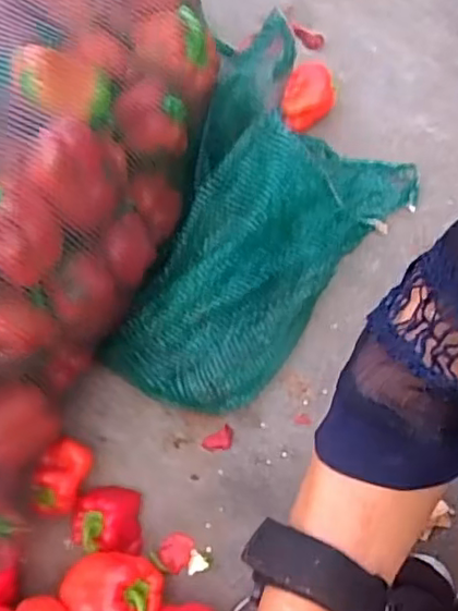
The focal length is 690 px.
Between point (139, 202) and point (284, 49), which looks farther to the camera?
point (284, 49)

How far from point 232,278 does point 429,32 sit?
1.669 ft

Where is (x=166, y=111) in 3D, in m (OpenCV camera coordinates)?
(-0.061, -0.194, 0.753)

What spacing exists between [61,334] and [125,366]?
0.522 feet

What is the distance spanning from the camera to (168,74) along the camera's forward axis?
2.548 feet

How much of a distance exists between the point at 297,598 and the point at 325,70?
0.83 meters

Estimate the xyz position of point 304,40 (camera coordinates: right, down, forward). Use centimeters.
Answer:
(11.0, -36.5, 103.0)

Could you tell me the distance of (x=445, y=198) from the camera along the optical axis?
2.941 feet

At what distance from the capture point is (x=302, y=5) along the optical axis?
1062mm

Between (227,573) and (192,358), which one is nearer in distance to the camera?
(227,573)

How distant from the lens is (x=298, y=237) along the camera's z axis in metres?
0.85

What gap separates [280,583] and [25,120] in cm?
51.0

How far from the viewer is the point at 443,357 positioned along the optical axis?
280 mm

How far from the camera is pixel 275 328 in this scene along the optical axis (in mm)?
842

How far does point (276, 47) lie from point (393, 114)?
18.0 centimetres

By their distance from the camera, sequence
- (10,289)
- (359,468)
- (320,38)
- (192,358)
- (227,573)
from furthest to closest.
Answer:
1. (320,38)
2. (192,358)
3. (227,573)
4. (10,289)
5. (359,468)

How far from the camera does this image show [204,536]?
0.73 m

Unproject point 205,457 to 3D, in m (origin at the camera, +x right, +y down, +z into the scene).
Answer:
(-0.026, 0.173, 0.768)

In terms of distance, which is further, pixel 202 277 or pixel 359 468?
pixel 202 277

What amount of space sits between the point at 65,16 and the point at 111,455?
450 mm

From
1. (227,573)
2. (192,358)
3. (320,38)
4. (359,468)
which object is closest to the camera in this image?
(359,468)

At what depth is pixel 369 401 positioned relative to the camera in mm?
279

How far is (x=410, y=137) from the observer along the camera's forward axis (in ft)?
3.13
